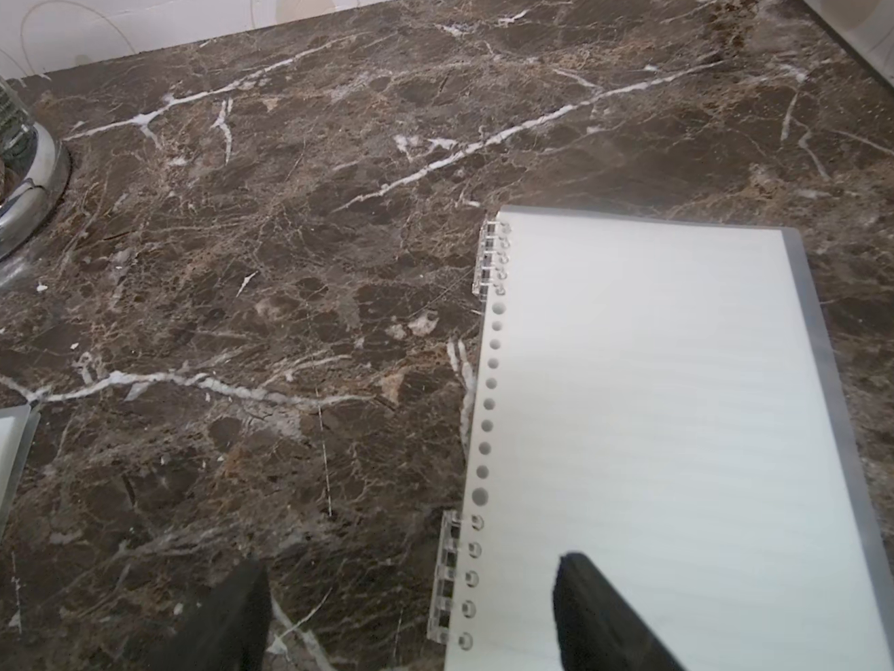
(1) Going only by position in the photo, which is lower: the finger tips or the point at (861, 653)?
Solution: In the photo, the point at (861, 653) appears lower than the finger tips.
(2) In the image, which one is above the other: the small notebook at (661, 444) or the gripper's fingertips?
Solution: The small notebook at (661, 444) appears above the gripper's fingertips in the image.
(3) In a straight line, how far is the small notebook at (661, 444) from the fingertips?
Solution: I'd put it at 144 mm.
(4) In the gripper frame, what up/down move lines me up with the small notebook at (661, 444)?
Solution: Shift 43 mm down.
